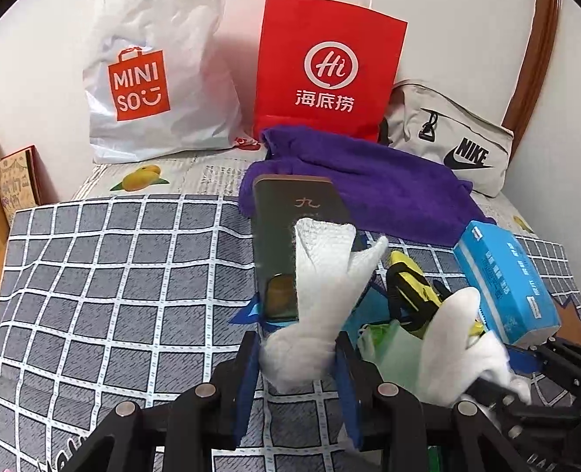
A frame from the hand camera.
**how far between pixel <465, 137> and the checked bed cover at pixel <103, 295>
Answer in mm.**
It's about 623 mm.

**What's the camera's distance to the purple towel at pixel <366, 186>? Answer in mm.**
I'd say 377 mm.

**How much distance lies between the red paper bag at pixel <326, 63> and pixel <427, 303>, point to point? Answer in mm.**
~380 mm

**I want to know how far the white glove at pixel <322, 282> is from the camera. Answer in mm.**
Maybe 114 mm.

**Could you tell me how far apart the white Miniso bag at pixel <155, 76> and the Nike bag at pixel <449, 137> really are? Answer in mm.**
It comes to 501 mm.

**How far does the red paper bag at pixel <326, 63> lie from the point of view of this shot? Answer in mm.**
Somewhere near 366 mm.

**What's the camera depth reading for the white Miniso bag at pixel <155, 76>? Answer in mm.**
About 269 mm.

